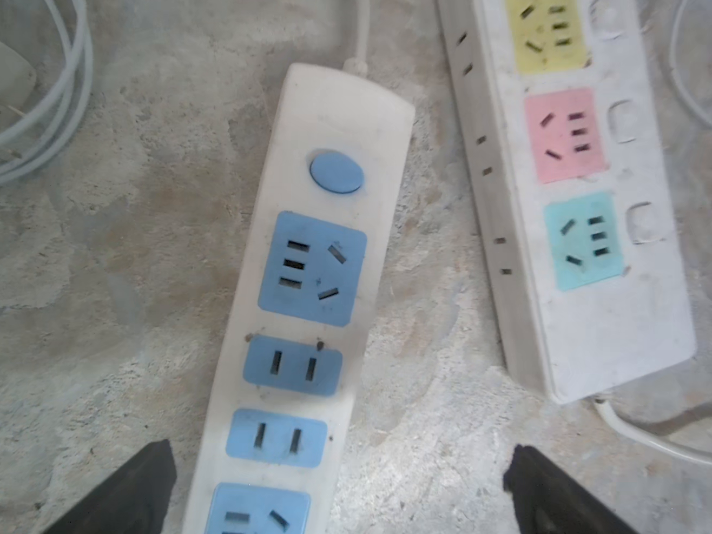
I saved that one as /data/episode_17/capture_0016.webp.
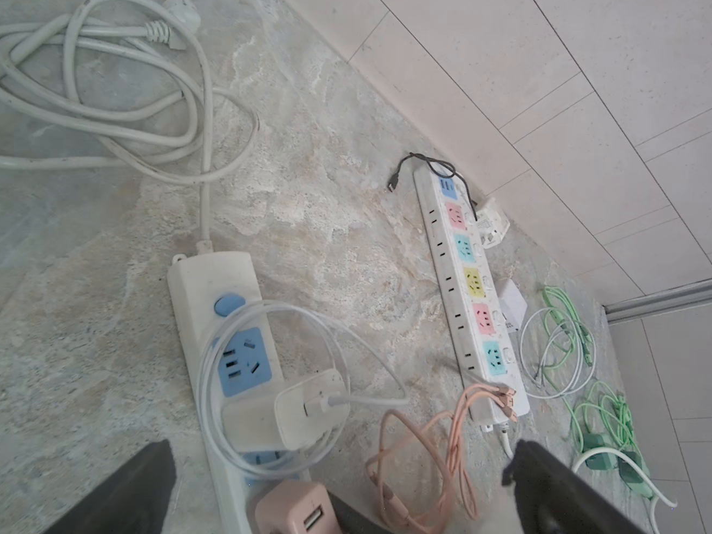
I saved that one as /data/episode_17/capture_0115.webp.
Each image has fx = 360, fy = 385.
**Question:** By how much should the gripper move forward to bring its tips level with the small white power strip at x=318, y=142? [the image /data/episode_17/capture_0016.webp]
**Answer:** around 3.0 inches

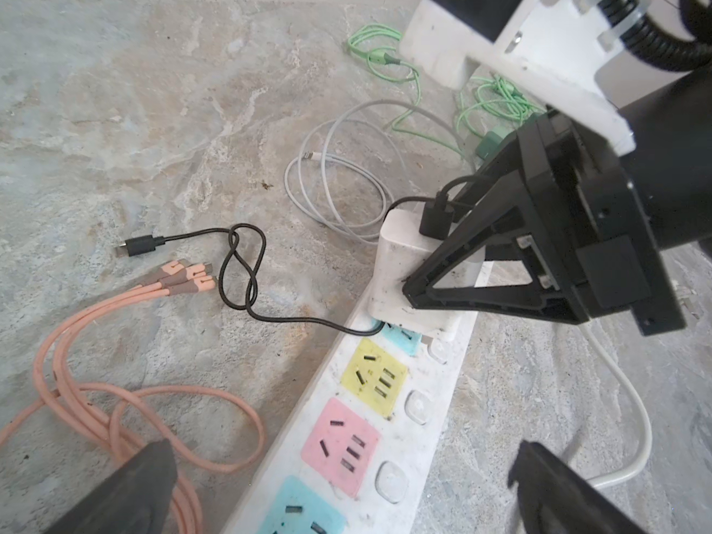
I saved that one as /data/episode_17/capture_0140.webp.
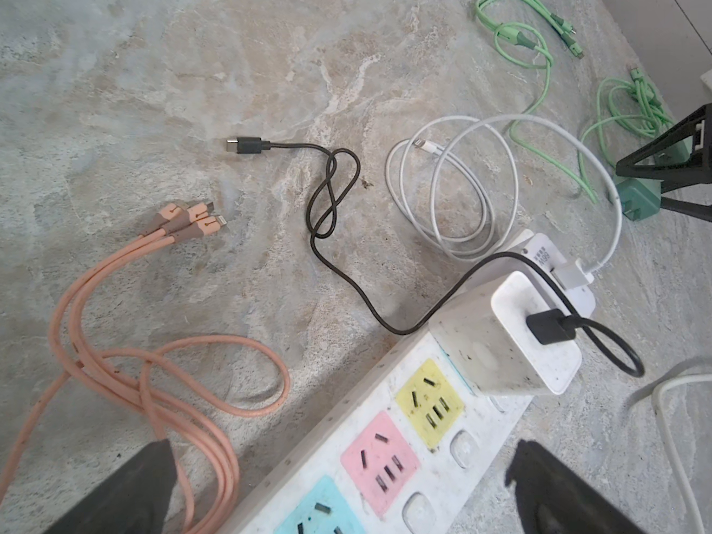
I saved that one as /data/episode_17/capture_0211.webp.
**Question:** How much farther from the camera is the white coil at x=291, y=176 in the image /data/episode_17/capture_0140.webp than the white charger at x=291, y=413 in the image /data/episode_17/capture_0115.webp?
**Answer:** 5.9 inches

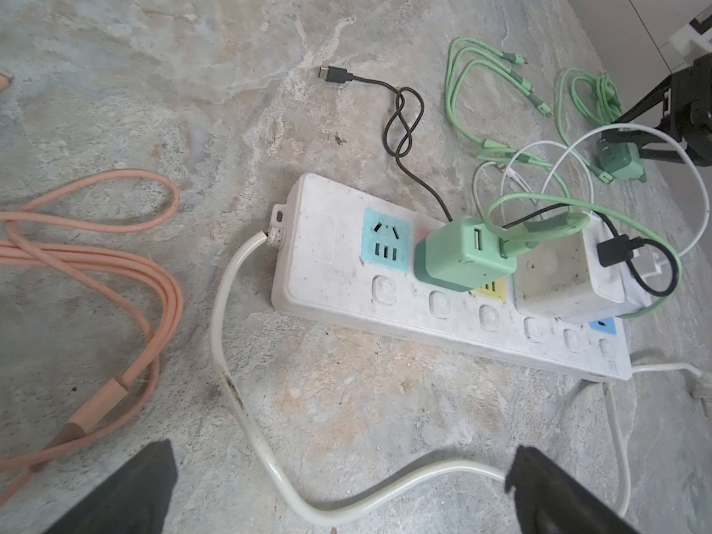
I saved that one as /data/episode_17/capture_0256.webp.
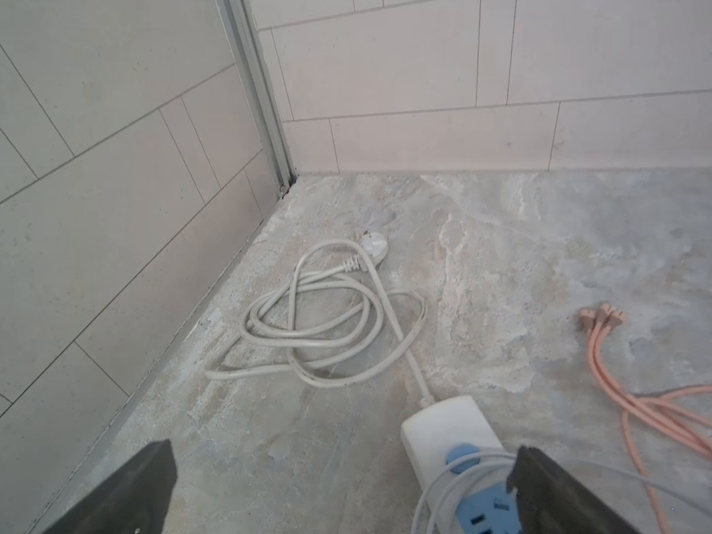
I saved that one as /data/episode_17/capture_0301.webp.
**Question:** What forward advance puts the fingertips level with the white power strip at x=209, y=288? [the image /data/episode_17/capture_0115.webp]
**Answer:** around 5.4 inches

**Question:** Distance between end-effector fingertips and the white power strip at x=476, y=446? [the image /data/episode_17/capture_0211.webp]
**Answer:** around 5.8 inches

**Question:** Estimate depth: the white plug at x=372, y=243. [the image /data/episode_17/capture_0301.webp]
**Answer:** around 15.2 inches

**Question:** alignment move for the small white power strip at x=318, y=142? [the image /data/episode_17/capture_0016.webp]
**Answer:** left by 0.3 inches, then up by 2.4 inches

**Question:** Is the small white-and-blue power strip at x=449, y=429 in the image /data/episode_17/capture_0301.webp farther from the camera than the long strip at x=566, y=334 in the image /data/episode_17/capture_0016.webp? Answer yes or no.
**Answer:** yes

